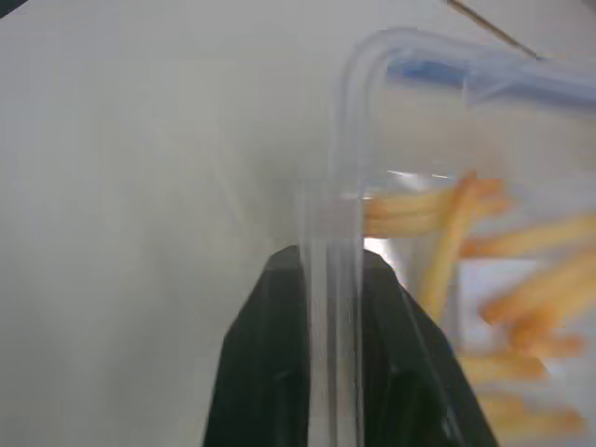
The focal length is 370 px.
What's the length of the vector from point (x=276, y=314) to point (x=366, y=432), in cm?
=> 2.8 cm
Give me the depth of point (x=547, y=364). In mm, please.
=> 137 mm
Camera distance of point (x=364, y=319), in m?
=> 0.073 m
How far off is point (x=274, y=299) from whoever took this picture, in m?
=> 0.070 m
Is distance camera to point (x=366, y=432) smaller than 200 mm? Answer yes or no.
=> Yes
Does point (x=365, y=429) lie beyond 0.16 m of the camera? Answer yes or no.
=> No
